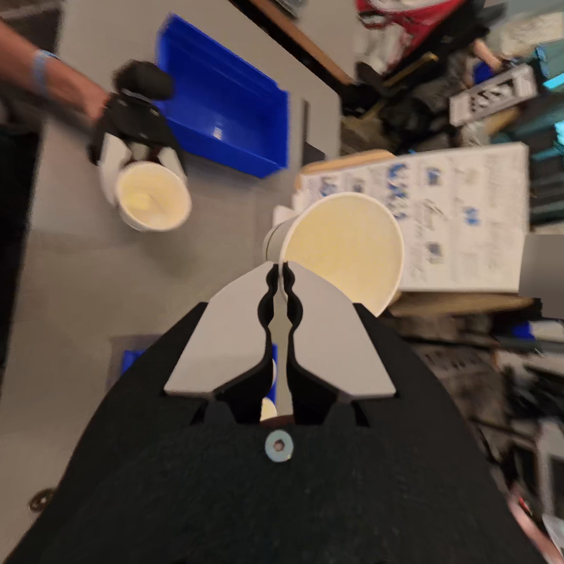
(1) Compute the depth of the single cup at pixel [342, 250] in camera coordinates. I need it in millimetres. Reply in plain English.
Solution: The depth is 166 millimeters.
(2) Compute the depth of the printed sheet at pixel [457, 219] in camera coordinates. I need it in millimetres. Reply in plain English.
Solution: The depth is 462 millimeters.
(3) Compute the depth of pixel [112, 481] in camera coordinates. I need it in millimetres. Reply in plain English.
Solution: The depth is 44 millimeters.
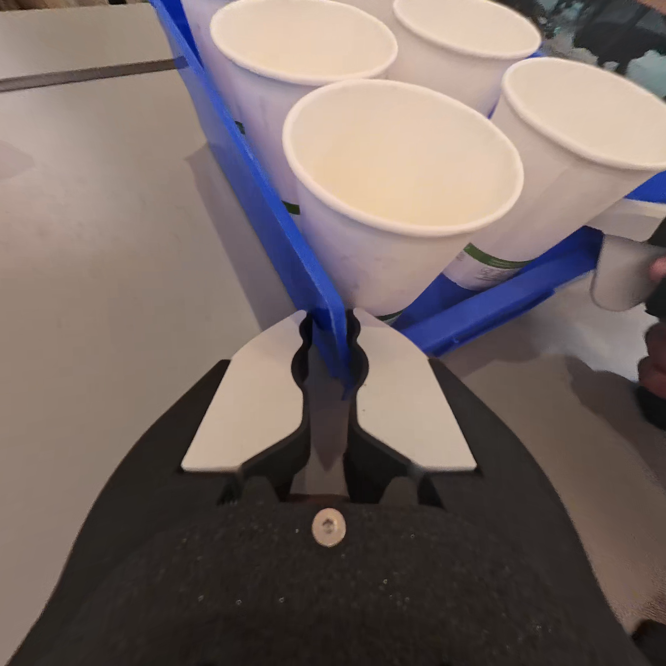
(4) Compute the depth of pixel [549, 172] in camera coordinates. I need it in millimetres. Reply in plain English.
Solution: The depth is 129 millimeters.
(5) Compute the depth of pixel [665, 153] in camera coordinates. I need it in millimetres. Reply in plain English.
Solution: The depth is 119 millimeters.
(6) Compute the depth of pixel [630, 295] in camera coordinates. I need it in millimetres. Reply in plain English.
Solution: The depth is 165 millimeters.
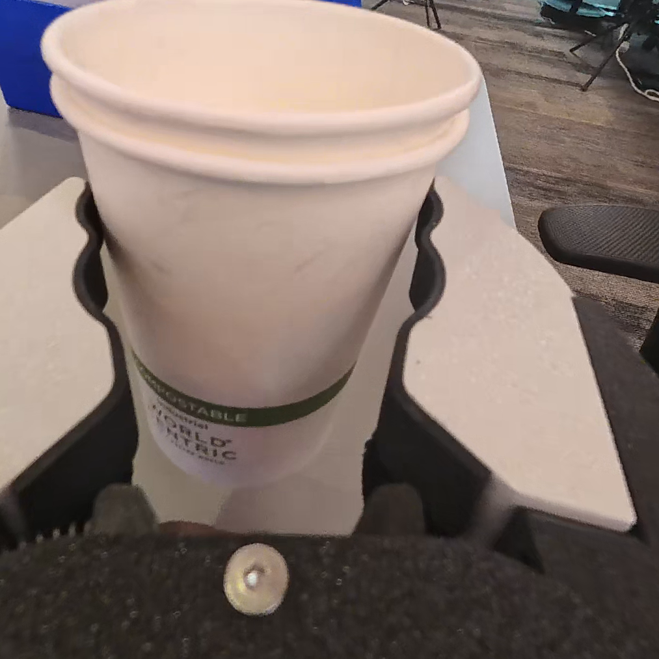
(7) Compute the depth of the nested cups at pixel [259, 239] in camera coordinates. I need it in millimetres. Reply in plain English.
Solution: The depth is 90 millimeters.
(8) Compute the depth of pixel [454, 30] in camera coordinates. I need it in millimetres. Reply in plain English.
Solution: The depth is 2825 millimeters.
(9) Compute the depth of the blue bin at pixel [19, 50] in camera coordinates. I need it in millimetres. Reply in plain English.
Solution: The depth is 340 millimeters.
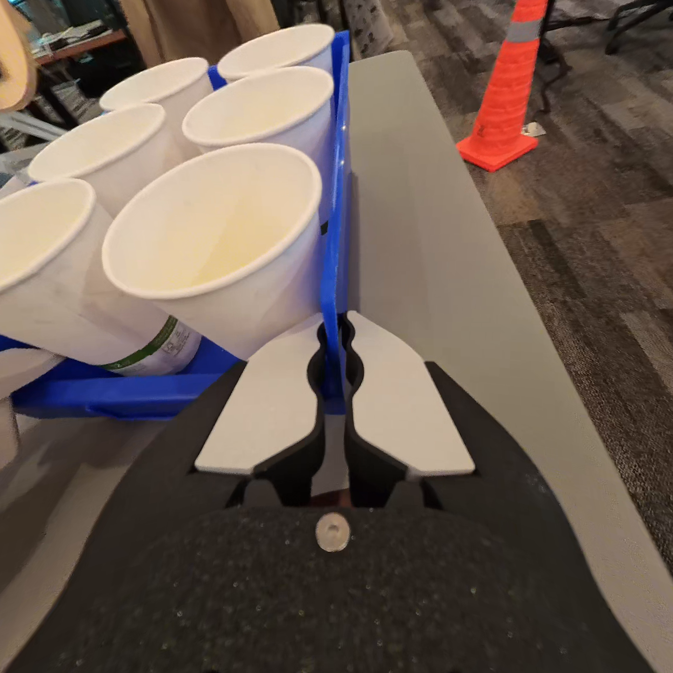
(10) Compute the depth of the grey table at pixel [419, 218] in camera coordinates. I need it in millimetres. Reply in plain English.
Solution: The depth is 250 millimeters.
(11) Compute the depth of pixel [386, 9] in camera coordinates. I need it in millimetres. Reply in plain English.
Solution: The depth is 3073 millimeters.
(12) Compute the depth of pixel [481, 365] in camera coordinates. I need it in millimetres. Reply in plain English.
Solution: The depth is 172 millimeters.
